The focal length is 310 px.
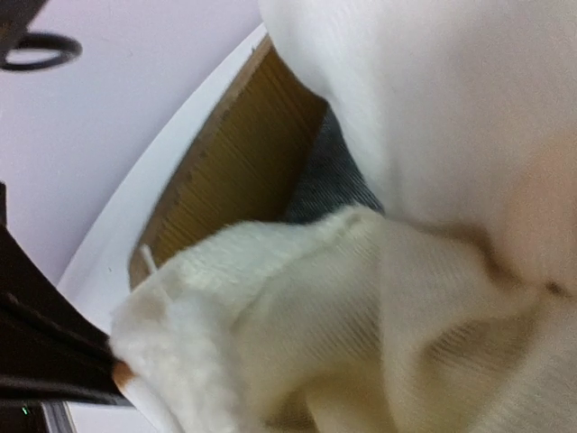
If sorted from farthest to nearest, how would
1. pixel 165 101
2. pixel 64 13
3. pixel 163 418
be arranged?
pixel 165 101
pixel 64 13
pixel 163 418

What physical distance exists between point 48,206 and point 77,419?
286 mm

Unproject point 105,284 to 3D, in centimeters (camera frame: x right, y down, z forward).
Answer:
(-18.7, 7.2, 28.8)

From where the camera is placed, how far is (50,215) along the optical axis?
1.165 ft

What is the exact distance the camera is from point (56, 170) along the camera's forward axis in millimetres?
347

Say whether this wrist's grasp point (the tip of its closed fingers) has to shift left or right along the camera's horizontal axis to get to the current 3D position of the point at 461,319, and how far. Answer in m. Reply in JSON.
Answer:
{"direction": "right", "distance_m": 0.039}

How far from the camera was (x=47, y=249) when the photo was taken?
14.21 inches

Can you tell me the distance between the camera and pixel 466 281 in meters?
0.059

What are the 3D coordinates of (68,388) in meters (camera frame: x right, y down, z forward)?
(-0.058, 0.046, 0.061)

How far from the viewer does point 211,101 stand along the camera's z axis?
385 mm

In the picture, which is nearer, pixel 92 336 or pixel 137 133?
pixel 92 336

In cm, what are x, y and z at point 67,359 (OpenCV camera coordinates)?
(-5.7, 3.8, 6.3)

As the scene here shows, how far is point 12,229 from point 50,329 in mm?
399

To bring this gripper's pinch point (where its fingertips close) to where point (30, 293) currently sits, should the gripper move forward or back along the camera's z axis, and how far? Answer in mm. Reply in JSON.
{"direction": "back", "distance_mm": 30}

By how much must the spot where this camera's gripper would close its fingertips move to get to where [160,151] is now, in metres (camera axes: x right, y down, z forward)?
(-0.163, -0.141, 0.295)

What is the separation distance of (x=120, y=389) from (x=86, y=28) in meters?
0.452

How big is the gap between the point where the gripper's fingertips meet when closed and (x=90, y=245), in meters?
0.371

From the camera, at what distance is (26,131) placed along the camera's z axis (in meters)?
0.301

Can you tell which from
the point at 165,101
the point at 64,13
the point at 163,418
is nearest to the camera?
the point at 163,418

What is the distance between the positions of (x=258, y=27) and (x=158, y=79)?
20.8 cm

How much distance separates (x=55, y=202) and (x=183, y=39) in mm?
316

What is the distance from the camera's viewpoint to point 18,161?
0.304m

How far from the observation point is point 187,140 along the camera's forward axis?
1.169 ft

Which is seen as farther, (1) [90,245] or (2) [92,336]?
(1) [90,245]

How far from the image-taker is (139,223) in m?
0.314

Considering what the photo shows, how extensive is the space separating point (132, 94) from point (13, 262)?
0.412 m
